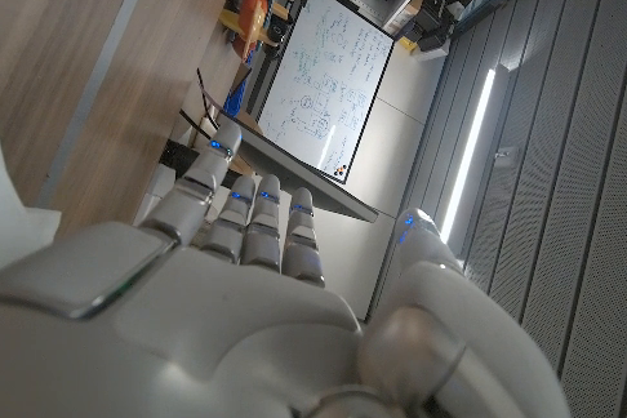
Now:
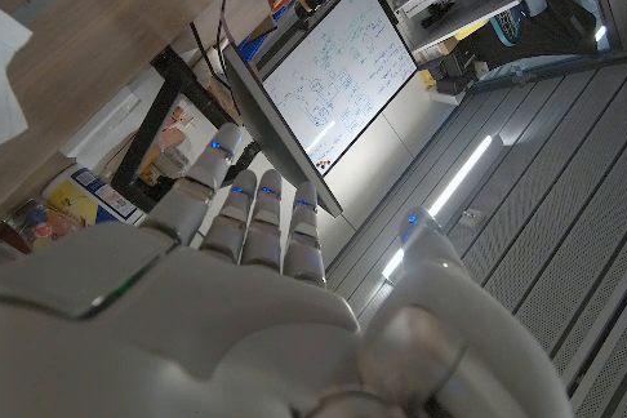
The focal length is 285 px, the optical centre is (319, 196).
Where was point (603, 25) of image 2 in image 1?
out of view
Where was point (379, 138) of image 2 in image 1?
[384, 121]
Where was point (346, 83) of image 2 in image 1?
[332, 86]
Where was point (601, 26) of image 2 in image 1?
out of view
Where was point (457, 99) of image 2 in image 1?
[444, 49]
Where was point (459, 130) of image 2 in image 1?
[459, 77]
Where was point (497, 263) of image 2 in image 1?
[552, 190]
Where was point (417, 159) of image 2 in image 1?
[427, 124]
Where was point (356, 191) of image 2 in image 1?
[381, 180]
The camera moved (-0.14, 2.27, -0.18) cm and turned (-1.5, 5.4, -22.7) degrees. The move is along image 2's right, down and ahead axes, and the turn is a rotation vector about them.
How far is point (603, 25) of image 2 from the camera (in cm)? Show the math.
Match in image 1: out of view, so can't triangulate
Depth by eye ~ 157.7 cm
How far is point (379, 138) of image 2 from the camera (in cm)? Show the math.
Match in image 1: (384, 121)
Lens distortion: small
With the camera's turn undone = (384, 121) rotated by (1.5, -5.4, 22.7) degrees = (382, 140)
Disparity in x = 382 - 379 = 3 px, too small to triangulate
Depth by eye ~ 252.5 cm
